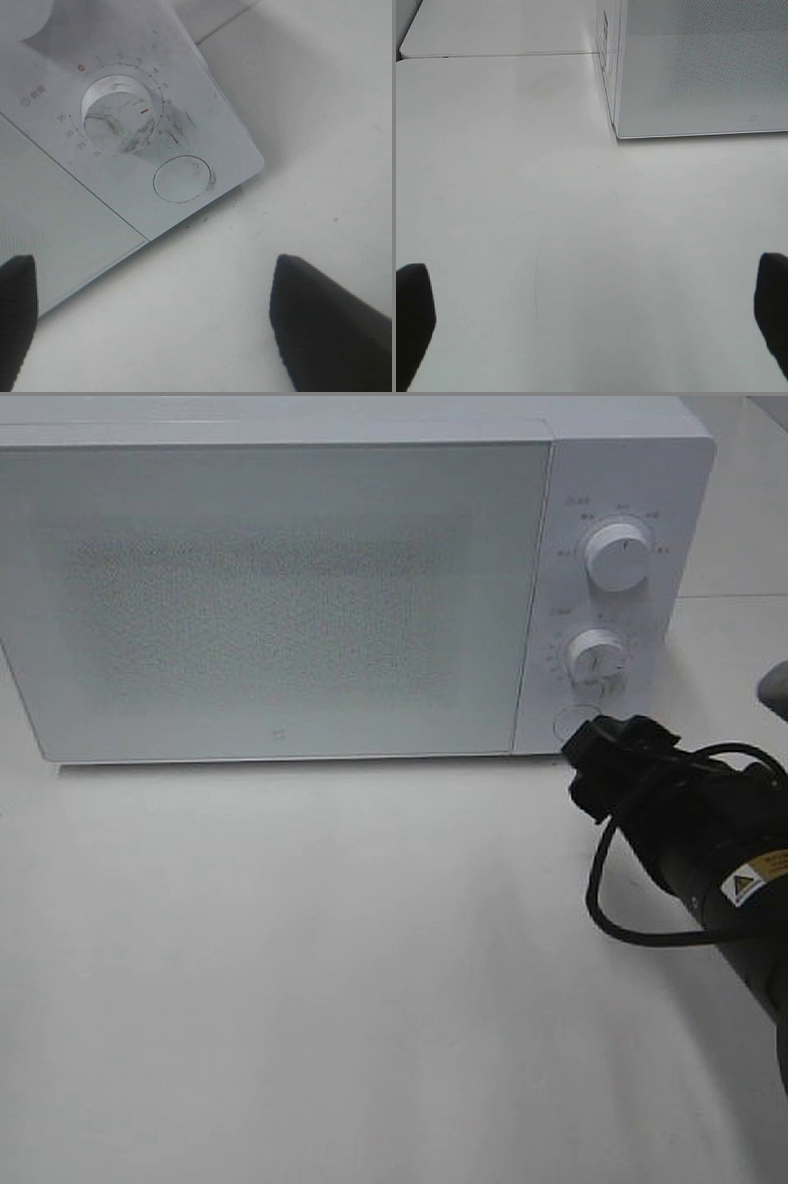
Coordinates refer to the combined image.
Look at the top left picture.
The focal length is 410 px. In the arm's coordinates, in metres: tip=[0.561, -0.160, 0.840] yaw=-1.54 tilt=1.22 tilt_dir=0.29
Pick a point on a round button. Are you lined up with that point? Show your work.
Round button: at (180, 178)
Spot straight below the gripper: (292, 390)
Gap right in the image ≈ -0.025 m
Gap up in the image ≈ 0.113 m
Image right, in the arm's axes = (cos(yaw), sin(yaw)) = (cos(-1.54), sin(-1.54)) = (0.031, -1.000)
Image up, in the arm's axes = (-sin(yaw), cos(yaw)) = (1.000, 0.031)
Move = gap right × image right + gap up × image up = -0.025 × (0.031, -1.000) + 0.113 × (1.000, 0.031) = (0.112, 0.029) m
Goal = tip + move = (0.561, -0.160) + (0.112, 0.029) = (0.673, -0.131) m
Distance to move = √(0.112² + 0.029²) = 0.116 m
Lined up (within 0.02 m)? 0.116 ≥ 0.02, so no
